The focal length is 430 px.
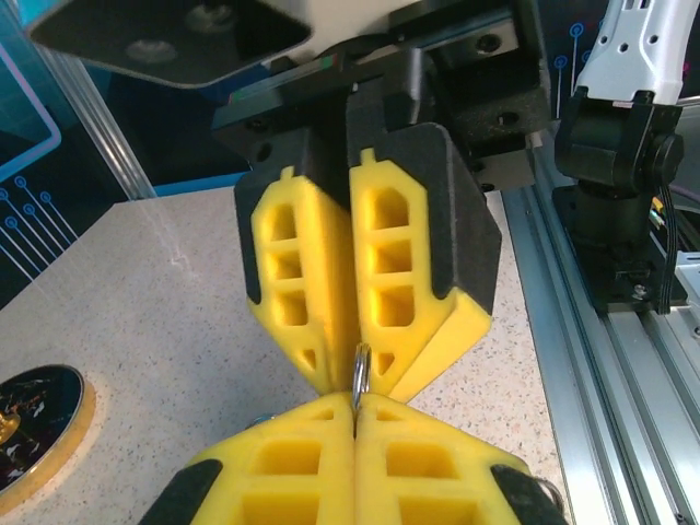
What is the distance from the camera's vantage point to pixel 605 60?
325 millimetres

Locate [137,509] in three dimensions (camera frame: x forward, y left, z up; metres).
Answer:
(0.323, 0.163, -0.190)

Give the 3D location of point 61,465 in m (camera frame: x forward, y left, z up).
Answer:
(0.369, 0.252, -0.178)

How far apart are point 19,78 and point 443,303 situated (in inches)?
32.88

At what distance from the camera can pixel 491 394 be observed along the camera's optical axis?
32.8cm

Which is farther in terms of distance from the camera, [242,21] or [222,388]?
[222,388]

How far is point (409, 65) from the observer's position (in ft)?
0.327

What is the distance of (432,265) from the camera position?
0.094m

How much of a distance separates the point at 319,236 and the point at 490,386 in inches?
10.64

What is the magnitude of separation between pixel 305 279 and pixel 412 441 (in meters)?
0.054

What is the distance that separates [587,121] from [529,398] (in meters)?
0.225

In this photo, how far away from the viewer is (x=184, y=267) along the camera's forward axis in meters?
0.581

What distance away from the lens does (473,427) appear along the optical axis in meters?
0.311

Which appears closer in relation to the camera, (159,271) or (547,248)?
(547,248)

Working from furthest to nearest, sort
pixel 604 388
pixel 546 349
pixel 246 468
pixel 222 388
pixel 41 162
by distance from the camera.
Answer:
1. pixel 41 162
2. pixel 222 388
3. pixel 546 349
4. pixel 604 388
5. pixel 246 468

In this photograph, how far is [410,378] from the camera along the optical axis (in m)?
0.103

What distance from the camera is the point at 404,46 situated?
10.7 cm

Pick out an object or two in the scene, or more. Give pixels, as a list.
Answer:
- keyring [358, 371]
